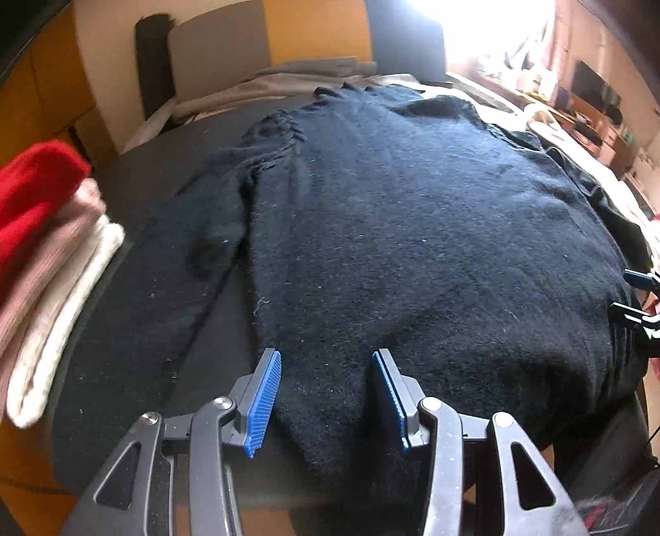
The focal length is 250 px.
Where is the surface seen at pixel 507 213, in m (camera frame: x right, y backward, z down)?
(0.172, -0.185, -0.069)

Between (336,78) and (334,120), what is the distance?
589 mm

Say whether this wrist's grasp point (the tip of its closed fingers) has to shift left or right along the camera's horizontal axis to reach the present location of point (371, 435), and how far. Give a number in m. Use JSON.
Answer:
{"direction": "right", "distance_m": 0.025}

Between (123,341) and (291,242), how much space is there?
147 millimetres

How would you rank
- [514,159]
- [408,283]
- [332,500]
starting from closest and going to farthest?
[332,500]
[408,283]
[514,159]

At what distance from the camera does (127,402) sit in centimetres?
12.1

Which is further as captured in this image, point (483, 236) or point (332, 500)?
point (483, 236)

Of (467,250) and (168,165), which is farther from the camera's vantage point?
(168,165)

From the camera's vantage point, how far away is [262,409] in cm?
8.7

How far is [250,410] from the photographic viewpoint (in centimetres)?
7.8

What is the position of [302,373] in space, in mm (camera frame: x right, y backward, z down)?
(-11, -132, 46)

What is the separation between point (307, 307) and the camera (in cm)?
15.2

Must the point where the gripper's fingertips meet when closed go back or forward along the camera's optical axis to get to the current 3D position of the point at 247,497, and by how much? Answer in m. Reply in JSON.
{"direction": "back", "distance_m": 0.032}

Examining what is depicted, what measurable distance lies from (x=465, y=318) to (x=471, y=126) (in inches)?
13.51

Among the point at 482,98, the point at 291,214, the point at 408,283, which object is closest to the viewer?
the point at 408,283

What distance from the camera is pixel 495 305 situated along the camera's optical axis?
0.466ft

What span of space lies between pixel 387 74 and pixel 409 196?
0.921 metres

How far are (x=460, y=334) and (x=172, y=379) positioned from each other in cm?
17.8

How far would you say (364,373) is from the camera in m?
0.128

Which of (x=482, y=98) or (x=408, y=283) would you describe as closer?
(x=408, y=283)

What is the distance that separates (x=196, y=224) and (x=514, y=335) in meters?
0.256

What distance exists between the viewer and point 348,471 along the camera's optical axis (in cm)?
10.5

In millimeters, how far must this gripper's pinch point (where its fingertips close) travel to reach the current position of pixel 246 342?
47

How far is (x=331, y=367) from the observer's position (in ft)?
0.433

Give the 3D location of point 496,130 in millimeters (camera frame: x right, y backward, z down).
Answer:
(282, -284, -255)

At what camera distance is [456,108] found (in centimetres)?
30.3

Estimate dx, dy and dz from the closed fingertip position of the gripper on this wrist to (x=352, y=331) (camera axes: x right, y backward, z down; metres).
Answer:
(0.017, -0.011, -0.010)
